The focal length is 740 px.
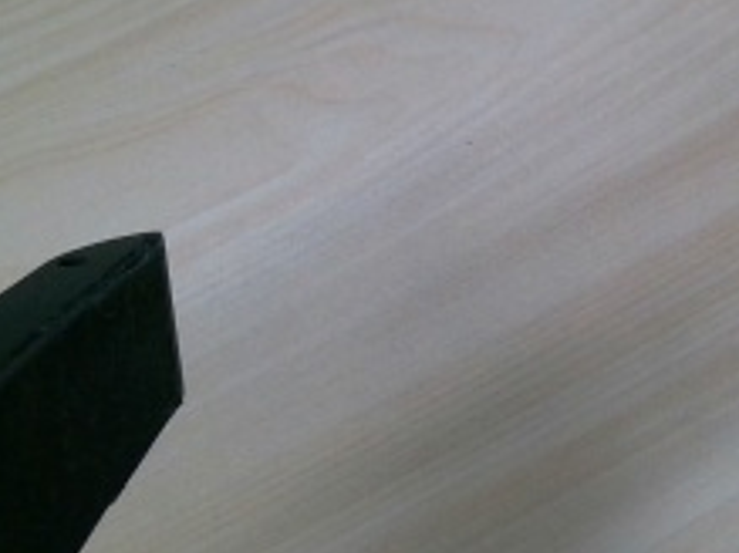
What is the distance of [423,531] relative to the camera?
0.555 feet

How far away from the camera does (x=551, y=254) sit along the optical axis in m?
0.18

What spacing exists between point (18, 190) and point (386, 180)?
0.10m

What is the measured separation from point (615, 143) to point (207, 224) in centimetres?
10.9

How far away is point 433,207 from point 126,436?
0.12 m

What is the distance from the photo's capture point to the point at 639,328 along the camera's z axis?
0.561ft

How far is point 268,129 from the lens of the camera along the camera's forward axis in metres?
0.20

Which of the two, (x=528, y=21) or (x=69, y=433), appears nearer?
(x=69, y=433)

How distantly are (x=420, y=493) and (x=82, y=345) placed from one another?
0.11 metres

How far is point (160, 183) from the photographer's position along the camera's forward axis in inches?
8.06

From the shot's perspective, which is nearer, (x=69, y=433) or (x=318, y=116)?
(x=69, y=433)

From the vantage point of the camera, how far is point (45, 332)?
76 millimetres

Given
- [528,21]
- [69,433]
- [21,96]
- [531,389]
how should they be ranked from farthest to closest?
[21,96] → [528,21] → [531,389] → [69,433]

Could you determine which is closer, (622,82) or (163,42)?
(622,82)

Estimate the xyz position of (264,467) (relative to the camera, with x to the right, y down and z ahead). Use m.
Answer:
(-0.024, 0.045, 0.180)

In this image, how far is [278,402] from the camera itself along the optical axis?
18.4cm

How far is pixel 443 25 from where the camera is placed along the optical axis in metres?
0.20

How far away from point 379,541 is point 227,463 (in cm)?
4.1

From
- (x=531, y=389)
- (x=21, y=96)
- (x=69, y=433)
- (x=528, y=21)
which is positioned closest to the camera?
(x=69, y=433)

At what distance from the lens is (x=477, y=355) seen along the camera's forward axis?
177 millimetres

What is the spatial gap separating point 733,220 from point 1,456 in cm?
16.4

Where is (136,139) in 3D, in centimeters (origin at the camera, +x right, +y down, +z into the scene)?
(-6.2, -3.7, 20.9)

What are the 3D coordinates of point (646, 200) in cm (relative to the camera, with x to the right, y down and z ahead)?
(7.1, -1.9, 17.9)
